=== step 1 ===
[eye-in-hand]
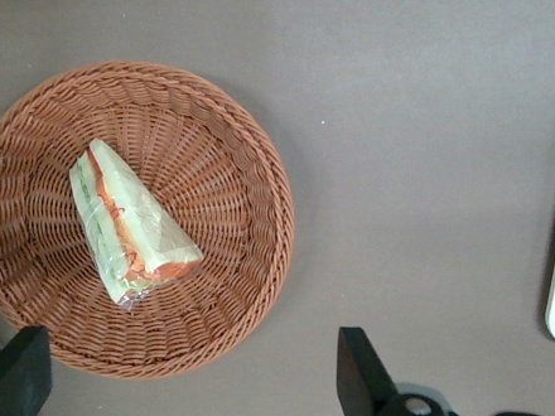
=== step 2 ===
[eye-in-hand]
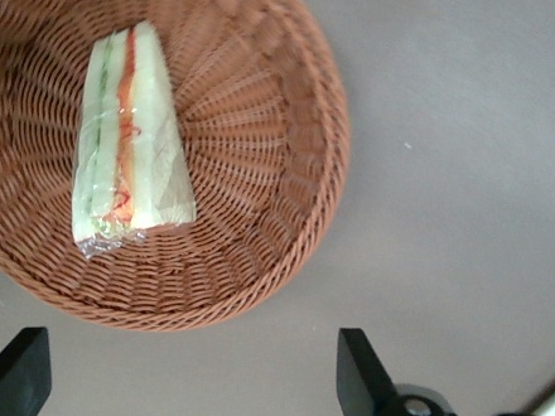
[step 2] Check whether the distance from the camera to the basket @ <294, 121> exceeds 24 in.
No
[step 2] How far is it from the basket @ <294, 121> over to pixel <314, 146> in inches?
1.2 in
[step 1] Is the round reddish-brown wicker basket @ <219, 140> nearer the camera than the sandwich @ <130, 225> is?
No
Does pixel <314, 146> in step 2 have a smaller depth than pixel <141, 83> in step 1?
Yes
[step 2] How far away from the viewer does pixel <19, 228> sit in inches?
14.6 in
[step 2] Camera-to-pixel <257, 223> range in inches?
15.5 in
